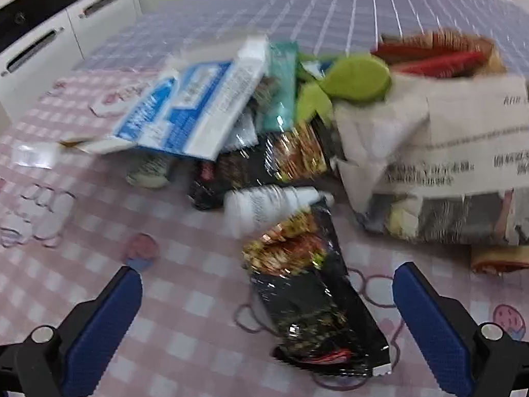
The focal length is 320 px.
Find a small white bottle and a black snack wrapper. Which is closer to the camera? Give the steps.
Small white bottle: pixel (252, 210), depth ~ 16.2 cm
Black snack wrapper: pixel (329, 333), depth ~ 12.0 cm
Depths: 12.0 < 16.2
Closer: black snack wrapper
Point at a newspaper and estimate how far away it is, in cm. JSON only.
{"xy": [440, 161], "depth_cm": 15.8}
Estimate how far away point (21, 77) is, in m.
0.810
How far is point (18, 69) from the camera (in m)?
0.786
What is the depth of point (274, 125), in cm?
21.8
